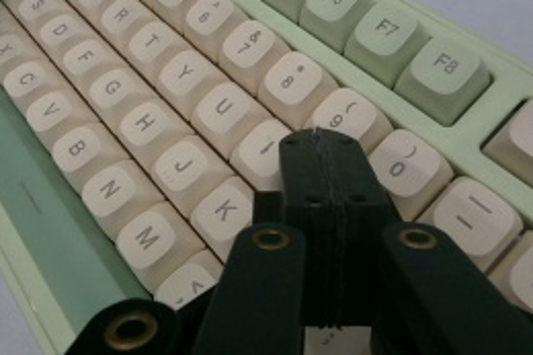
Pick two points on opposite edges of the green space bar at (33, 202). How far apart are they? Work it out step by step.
Real span: about 1.8 cm
Edges: (11, 219), (64, 181)
Apparent span = sqrt((64 - 11)^2 + (219 - 181)^2) = 65 px
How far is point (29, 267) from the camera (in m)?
0.120
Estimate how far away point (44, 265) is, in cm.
11.7
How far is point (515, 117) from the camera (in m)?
0.103
